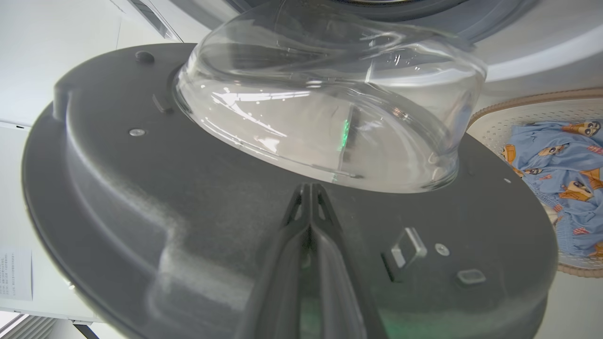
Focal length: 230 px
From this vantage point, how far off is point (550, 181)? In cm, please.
34.8

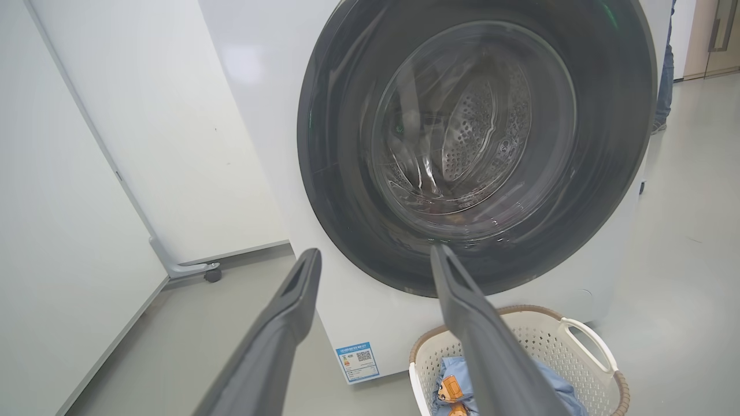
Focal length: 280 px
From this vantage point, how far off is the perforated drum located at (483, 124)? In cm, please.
44.4

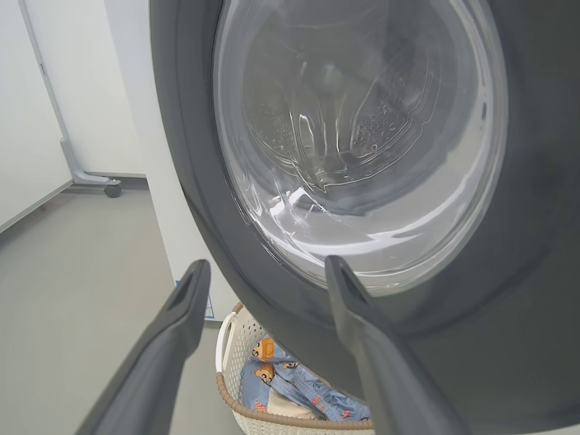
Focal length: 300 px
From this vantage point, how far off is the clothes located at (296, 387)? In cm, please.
49.0

